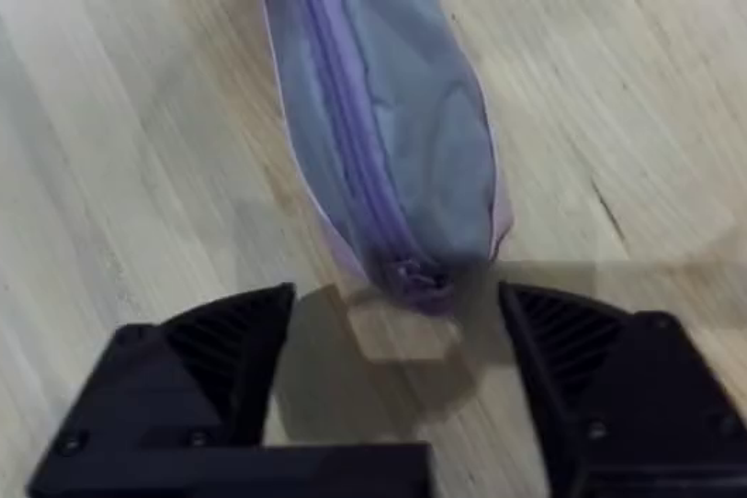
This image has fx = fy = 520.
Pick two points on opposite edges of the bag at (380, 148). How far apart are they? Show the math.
Real size ≈ 7.8 cm
Edges: (301, 168), (487, 123)
Size in the image = √((487 − 301)² + (168 − 123)²) = 191 px
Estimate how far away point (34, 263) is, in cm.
27.5
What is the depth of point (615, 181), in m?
0.238
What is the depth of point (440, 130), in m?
0.187
